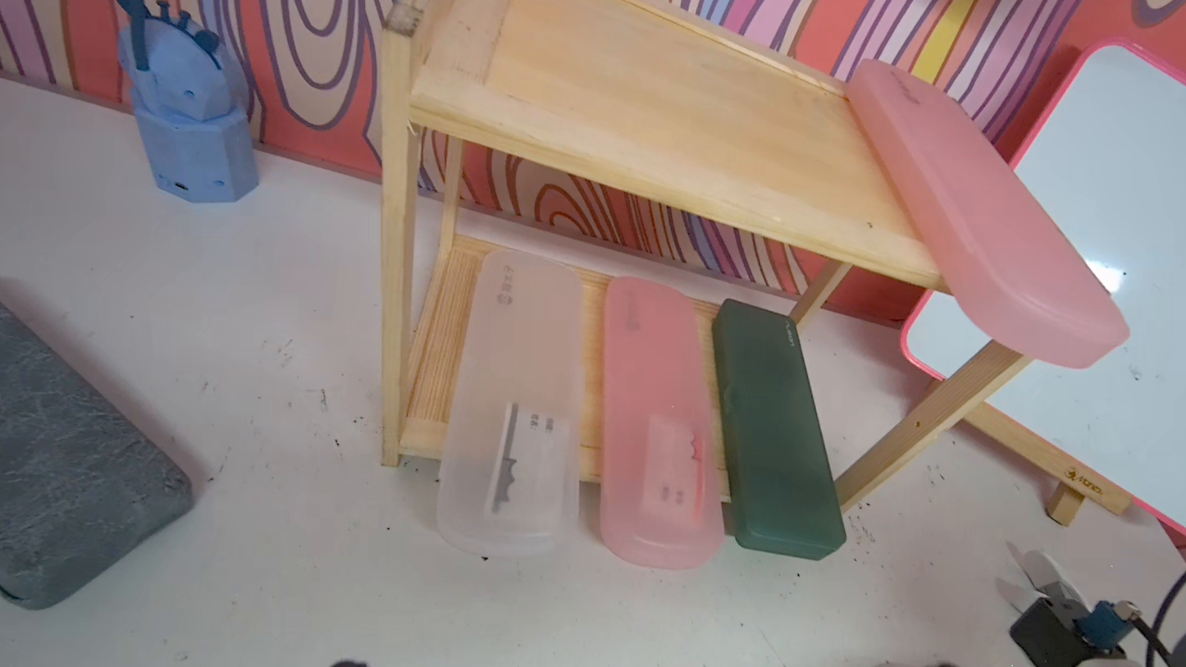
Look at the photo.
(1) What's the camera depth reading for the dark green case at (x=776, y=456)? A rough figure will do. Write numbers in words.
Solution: thirty-seven centimetres
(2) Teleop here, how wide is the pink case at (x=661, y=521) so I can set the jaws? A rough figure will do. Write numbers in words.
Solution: eight centimetres
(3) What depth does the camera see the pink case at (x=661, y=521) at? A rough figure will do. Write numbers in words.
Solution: thirty-two centimetres
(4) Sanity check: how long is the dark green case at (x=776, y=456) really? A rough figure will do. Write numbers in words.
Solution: twenty centimetres
